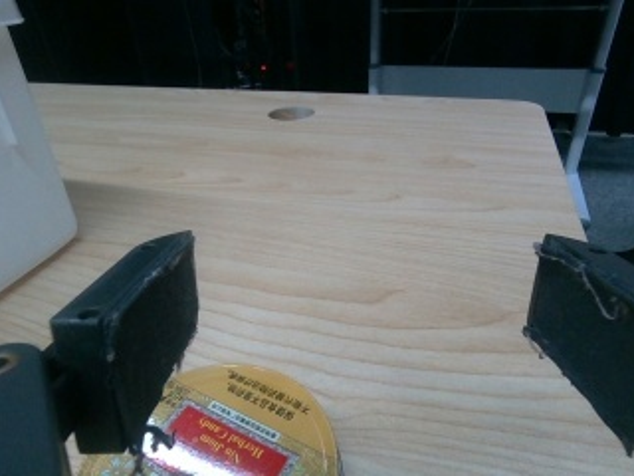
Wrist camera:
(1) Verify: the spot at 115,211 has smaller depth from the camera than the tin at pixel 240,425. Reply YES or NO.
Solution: NO.
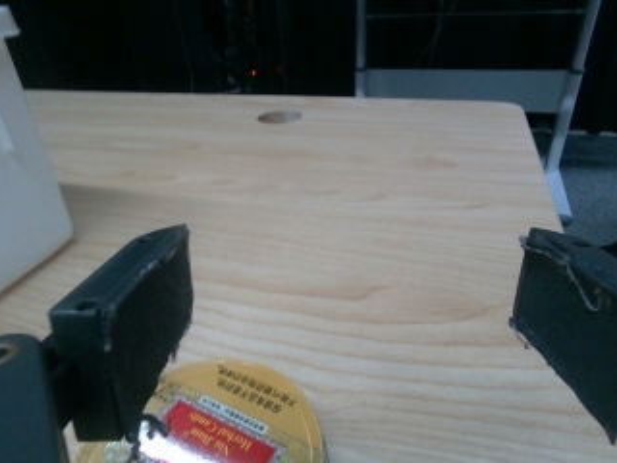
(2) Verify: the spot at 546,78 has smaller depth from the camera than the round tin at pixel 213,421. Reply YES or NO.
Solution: NO.
